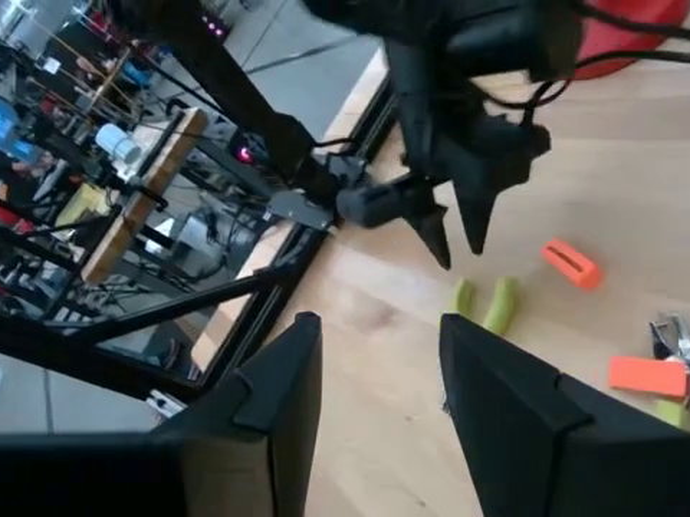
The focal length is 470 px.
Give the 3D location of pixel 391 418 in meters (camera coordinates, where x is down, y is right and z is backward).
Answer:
(0.158, 0.046, -0.460)

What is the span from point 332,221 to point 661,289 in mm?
426

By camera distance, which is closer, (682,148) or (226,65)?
(682,148)

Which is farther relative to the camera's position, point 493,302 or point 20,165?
point 20,165

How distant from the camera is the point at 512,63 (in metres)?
0.290

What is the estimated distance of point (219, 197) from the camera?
116.83 inches

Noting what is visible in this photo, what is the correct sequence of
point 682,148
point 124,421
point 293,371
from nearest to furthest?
1. point 293,371
2. point 682,148
3. point 124,421

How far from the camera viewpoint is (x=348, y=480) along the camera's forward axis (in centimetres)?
46.0

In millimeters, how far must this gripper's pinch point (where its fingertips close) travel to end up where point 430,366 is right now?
366

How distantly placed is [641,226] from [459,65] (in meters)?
0.205

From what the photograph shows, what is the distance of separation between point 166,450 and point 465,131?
33.5 centimetres

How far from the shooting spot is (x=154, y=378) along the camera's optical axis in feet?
2.002

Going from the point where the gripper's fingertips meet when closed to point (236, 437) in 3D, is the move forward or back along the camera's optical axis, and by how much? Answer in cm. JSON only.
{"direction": "back", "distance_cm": 5.5}

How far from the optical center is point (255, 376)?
0.073 metres

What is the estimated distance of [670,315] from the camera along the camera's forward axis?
33.5cm

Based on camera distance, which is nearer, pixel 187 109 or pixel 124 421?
pixel 187 109

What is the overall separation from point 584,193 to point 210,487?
18.30 inches

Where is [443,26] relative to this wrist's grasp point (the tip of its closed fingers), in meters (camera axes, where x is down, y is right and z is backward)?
(-0.171, 0.055, -0.197)

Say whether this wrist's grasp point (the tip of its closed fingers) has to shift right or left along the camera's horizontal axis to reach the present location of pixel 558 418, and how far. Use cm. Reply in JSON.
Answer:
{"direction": "right", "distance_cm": 1.8}

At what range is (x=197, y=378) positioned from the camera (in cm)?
73.1

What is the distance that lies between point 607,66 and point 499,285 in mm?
258

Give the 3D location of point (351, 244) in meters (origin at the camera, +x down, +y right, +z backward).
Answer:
(-0.019, 0.009, -0.648)

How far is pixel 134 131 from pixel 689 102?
234.5cm

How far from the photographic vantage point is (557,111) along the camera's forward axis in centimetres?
50.7

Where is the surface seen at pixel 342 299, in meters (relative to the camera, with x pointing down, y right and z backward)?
(0.053, -0.003, -0.602)

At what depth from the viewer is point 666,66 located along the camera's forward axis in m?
0.438

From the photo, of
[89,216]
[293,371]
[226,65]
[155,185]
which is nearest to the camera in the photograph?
[293,371]
